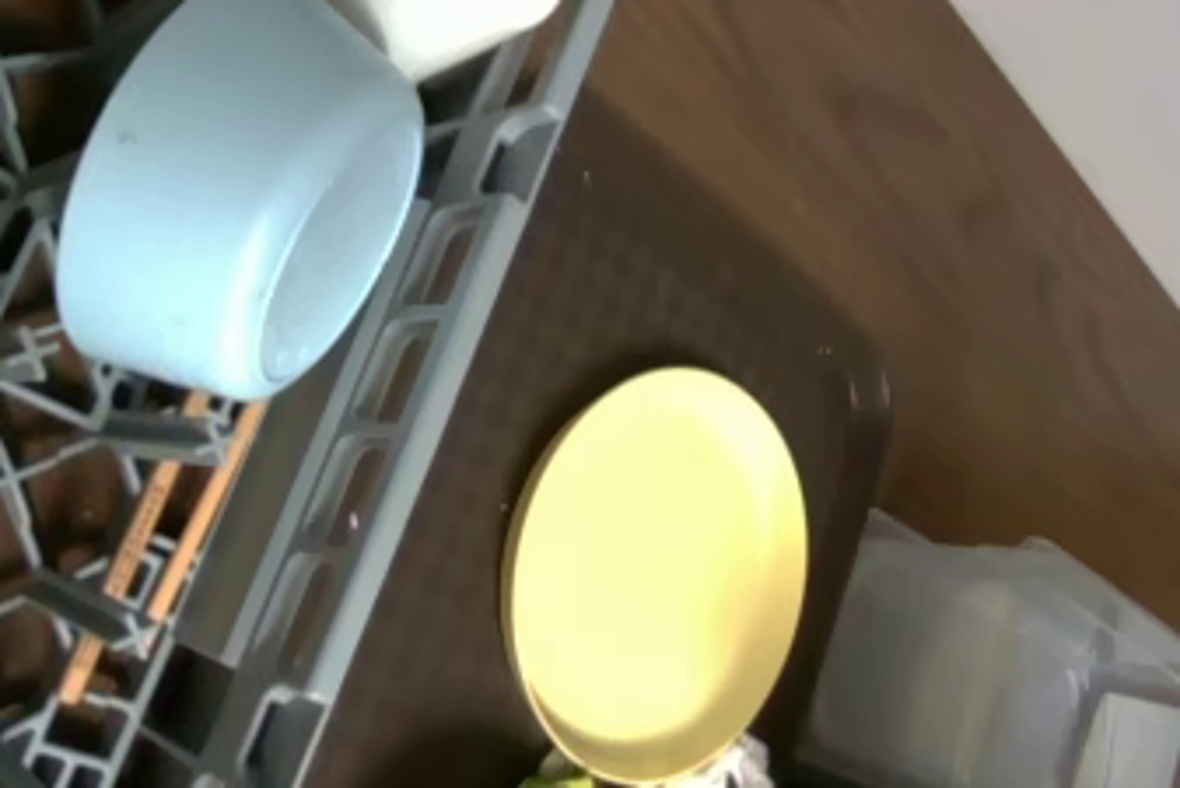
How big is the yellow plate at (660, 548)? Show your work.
True size ≈ 18.1 cm
Edge pixels: (654, 372), (654, 779)
Size in pixels = 779 − 372 = 407 px
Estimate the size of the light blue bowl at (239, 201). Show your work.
True size ≈ 10.1 cm
Edge pixels: (151, 372), (331, 12)
Size in pixels = √((331 − 151)² + (372 − 12)²) = 402 px
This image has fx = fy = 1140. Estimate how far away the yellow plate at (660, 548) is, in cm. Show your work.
Depth = focal length × true size / size in pixels = 1140 × 18.1 / 407 = 50.7 cm
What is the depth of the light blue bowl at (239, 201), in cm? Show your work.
Depth = focal length × true size / size in pixels = 1140 × 10.1 / 402 = 28.6 cm
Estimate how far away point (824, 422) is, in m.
0.59
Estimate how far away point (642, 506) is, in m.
0.51
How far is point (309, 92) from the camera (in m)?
0.27
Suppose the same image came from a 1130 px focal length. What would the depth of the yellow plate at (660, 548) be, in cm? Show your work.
Depth = focal length × true size / size in pixels = 1130 × 18.1 / 407 = 50.3 cm
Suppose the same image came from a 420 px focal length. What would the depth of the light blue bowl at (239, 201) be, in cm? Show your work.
Depth = focal length × true size / size in pixels = 420 × 10.1 / 402 = 10.6 cm
